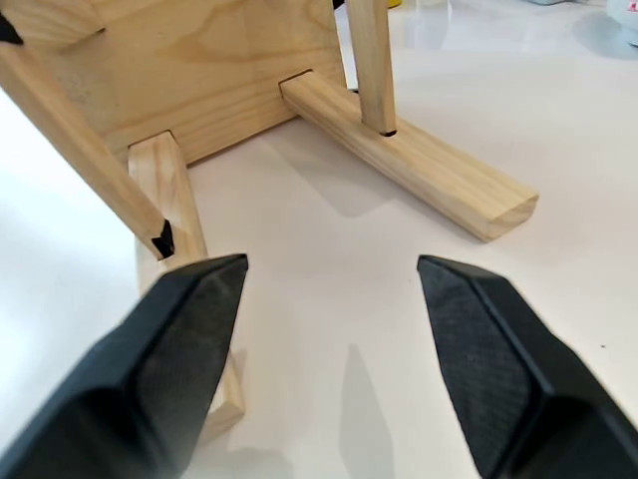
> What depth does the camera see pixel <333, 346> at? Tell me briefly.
I'd say 15.2 cm.
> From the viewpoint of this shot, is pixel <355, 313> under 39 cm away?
yes
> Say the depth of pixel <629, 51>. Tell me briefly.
29.6 cm, roughly.
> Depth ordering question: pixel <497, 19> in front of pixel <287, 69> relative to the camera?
no
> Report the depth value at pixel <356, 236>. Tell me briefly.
Close to 19.4 cm.
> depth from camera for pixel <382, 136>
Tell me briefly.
Around 21.0 cm.
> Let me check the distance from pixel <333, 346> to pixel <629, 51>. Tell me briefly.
They're about 42.4 cm apart.
